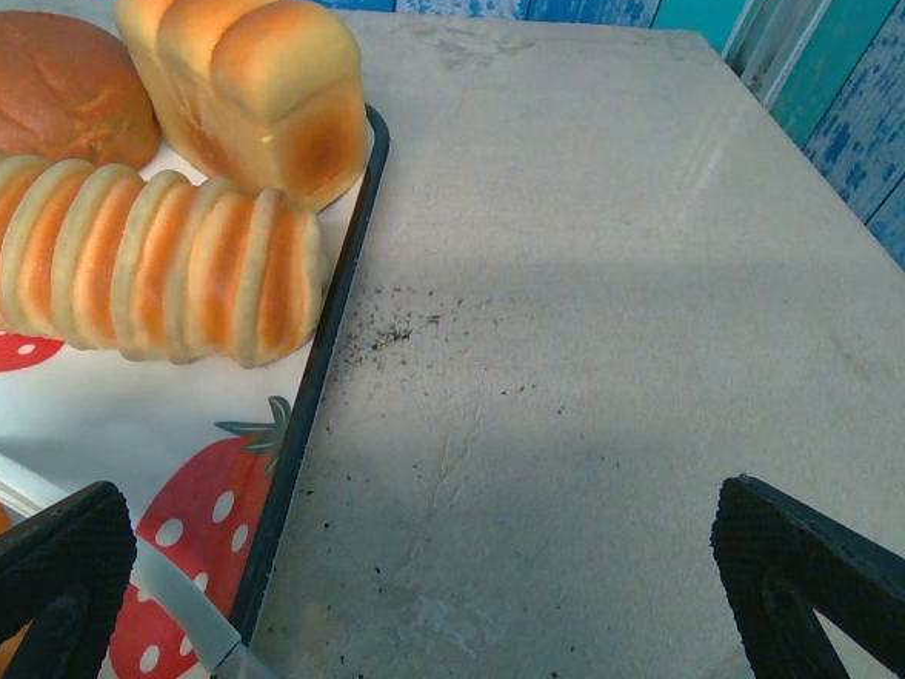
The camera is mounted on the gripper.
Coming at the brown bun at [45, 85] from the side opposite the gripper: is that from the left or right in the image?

left

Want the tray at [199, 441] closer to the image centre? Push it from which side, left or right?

left

